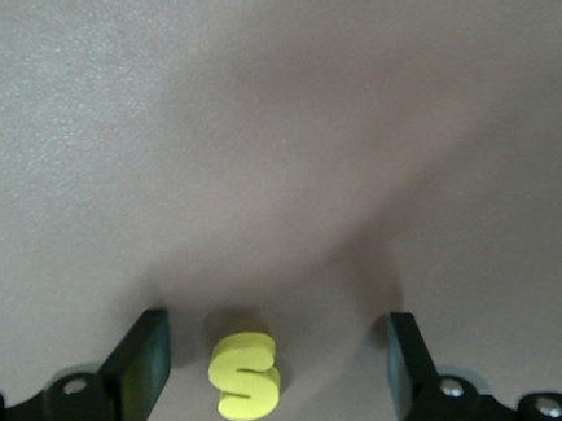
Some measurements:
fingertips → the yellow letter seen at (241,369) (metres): 0.023
